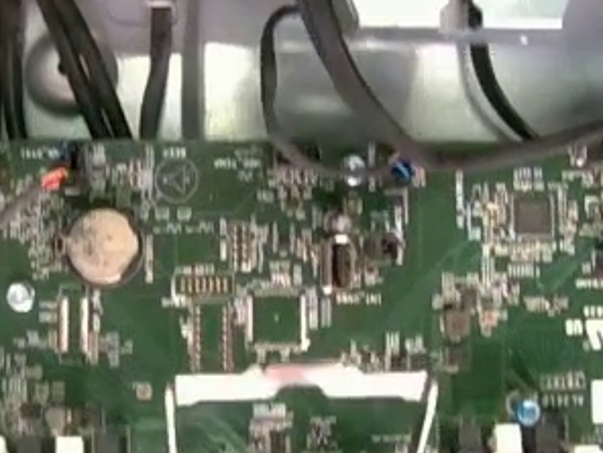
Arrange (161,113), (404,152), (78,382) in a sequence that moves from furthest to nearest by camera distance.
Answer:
(161,113)
(78,382)
(404,152)

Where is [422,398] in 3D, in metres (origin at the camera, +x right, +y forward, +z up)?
(0.034, 0.232, -0.048)

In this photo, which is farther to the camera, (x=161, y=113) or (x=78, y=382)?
(x=161, y=113)

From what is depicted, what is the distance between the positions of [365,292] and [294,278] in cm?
2.1

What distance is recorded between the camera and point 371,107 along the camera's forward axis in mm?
179

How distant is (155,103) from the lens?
240mm

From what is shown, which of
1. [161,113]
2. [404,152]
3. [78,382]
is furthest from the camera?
[161,113]

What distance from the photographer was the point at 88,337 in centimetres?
22.3

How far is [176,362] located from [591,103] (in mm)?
148

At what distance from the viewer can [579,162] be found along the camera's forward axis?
0.240 meters

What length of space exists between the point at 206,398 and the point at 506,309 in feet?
0.291

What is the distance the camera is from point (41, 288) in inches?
8.76

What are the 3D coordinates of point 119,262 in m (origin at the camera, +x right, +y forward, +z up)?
(-0.050, 0.219, -0.010)

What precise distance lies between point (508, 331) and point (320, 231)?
0.061m

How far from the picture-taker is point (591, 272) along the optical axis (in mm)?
239

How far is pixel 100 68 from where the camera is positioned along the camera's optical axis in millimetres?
236

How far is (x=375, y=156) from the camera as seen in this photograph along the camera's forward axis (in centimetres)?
23.4

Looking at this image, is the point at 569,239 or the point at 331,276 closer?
the point at 331,276

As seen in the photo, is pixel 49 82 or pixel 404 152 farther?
pixel 49 82

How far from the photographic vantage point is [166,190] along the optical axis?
0.227m

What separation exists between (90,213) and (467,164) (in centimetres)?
10.4

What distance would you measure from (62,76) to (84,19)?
0.020 metres

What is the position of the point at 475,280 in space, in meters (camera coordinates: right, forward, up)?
(0.049, 0.236, -0.015)
